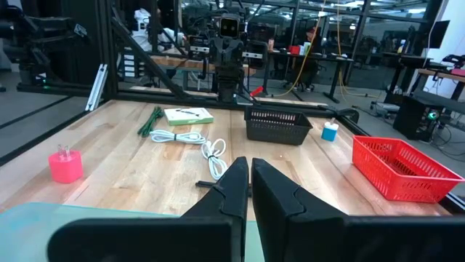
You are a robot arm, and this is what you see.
Relative to the gripper, how far over to the left or right is the pink block at (x=65, y=166)? Left 0.252 m
How far forward along the gripper's pointing direction does the pink block at (x=65, y=166) sit relative to the gripper's fingertips? 0.205 m
